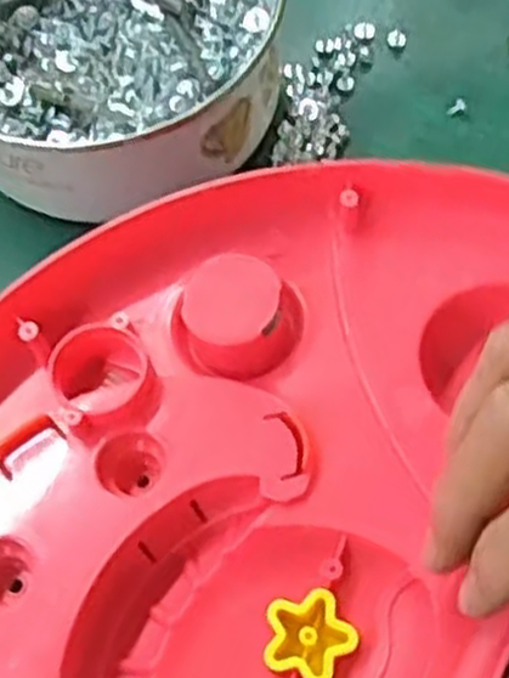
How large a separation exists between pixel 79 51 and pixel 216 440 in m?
0.201

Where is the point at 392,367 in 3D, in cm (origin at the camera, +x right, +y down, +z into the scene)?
(4.5, 0.9, 30.4)

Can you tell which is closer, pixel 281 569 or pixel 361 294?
pixel 281 569

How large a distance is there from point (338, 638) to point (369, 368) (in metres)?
0.085

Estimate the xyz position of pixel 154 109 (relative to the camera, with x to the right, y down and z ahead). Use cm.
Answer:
(-3.8, -8.8, 37.3)

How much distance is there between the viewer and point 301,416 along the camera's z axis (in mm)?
298

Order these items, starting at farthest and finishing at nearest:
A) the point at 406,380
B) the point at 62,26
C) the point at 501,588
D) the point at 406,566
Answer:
the point at 62,26
the point at 406,380
the point at 406,566
the point at 501,588

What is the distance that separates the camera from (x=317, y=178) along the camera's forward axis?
318 mm

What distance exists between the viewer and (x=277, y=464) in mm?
289

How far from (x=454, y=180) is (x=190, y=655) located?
17.2 cm

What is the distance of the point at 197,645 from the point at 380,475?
7.5 centimetres

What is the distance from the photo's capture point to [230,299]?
30.3cm

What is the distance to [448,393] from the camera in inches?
12.68

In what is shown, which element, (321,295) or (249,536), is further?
(321,295)

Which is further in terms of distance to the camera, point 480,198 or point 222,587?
point 480,198

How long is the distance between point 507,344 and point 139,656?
14.5 cm

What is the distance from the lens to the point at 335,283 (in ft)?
1.050

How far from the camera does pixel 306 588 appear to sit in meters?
0.282

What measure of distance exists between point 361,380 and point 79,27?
21.2 cm

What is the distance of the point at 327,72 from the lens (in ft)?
1.328

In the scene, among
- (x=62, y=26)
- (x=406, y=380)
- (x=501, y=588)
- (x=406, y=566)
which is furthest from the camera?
(x=62, y=26)

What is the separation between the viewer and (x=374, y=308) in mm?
315

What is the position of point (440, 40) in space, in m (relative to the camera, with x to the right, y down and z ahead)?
(0.080, -0.127, 0.413)
